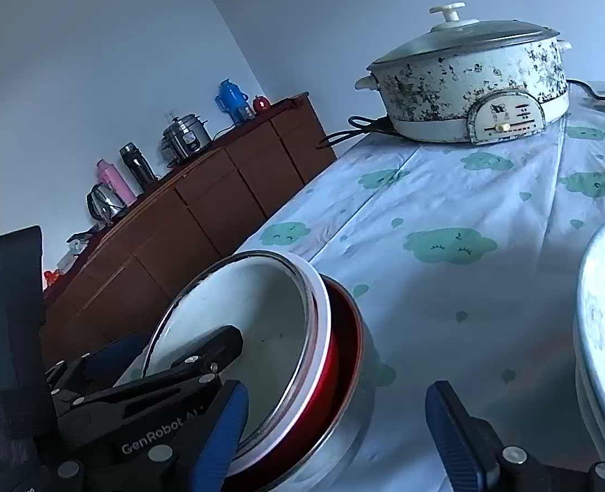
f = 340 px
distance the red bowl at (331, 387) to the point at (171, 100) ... 242.2 centimetres
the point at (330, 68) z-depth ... 207.6 centimetres
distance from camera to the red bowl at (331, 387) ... 10.8 centimetres
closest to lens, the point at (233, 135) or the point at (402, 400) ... the point at (402, 400)
